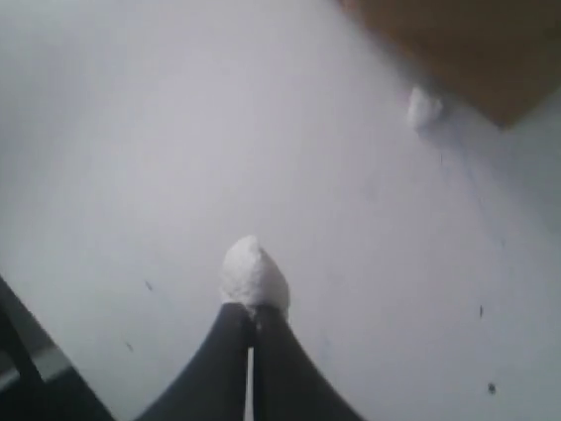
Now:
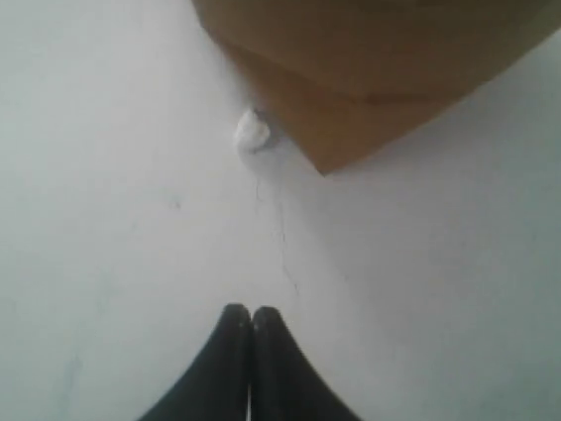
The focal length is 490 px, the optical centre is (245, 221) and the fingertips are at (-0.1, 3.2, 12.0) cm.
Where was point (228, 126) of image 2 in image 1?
[399, 107]
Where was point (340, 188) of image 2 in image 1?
[524, 138]
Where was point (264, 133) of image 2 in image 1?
[436, 106]
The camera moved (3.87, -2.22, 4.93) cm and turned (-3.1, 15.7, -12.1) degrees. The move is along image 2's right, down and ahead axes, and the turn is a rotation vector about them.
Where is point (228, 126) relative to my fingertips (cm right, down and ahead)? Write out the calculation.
In image 1: (399, 107)
Lens distortion: small
Without the rotation = (399, 107) rotated by (3.1, -15.7, 12.1) degrees = (284, 105)
Shift in x = 284 - 228 = 56 px
Pixels from centre = 284 - 245 = 39 px
Depth = (focal length * move right - pixels from centre * move ahead) / shift = (490 * 3.87 - 39 * 4.93) / 56 = (1896.3 - 192.27) / 56 = 1704.03 / 56 = 30.4 cm
Right of the camera = (x - centre x) * depth / focal length = (228 - 245) * 30.4 / 490 = -1.1 cm
Down from the camera = (y - centre y) * depth / focal length = (126 - 221) * 30.4 / 490 = -5.9 cm
From the fingertips = (right, down, depth) - fingertips = (-1.1, -5.9, 30.4) - (-0.1, 3.2, 12.0) = (-1.0, -9.1, 18.4) cm
Between the fingers? no
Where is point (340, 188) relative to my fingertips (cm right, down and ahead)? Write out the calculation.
In image 1: (524, 138)
Lens distortion: small
Without the rotation = (524, 138) rotated by (3.1, -15.7, 12.1) degrees = (381, 162)
Shift in x = 381 - 340 = 41 px
Pixels from centre = 381 - 245 = 136 px
Depth = (focal length * move right - pixels from centre * move ahead) / shift = (490 * 3.87 - 136 * 4.93) / 41 = (1896.3 - 670.48) / 41 = 1225.82 / 41 = 29.9 cm
Right of the camera = (x - centre x) * depth / focal length = (340 - 245) * 29.9 / 490 = 5.8 cm
Down from the camera = (y - centre y) * depth / focal length = (188 - 221) * 29.9 / 490 = -2.0 cm
From the fingertips = (right, down, depth) - fingertips = (5.8, -2.0, 29.9) - (-0.1, 3.2, 12.0) = (5.9, -5.2, 17.9) cm
Between the fingers? no
